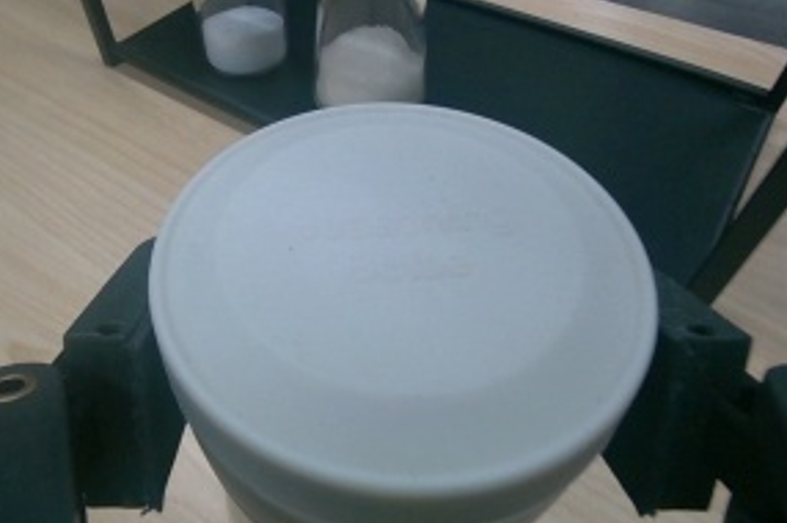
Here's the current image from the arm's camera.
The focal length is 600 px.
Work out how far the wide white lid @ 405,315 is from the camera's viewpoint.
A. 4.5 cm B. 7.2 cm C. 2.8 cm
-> B.
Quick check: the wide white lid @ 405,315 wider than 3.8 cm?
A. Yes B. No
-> A.
